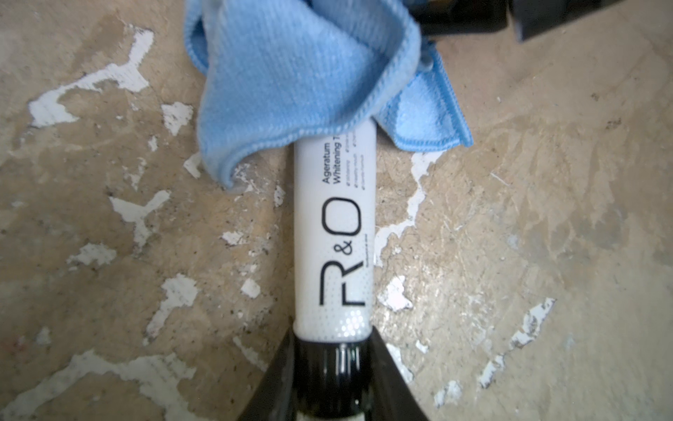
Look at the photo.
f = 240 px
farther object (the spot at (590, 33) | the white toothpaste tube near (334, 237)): The spot at (590, 33).
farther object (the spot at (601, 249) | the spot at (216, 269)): The spot at (601, 249).
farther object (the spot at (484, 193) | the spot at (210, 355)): The spot at (484, 193).
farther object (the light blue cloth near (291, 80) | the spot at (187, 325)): The spot at (187, 325).
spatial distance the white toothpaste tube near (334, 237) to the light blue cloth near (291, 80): 5 centimetres.
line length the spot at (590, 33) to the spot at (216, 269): 30 centimetres.
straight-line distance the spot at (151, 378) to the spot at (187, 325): 2 centimetres.
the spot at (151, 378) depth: 9 centimetres.
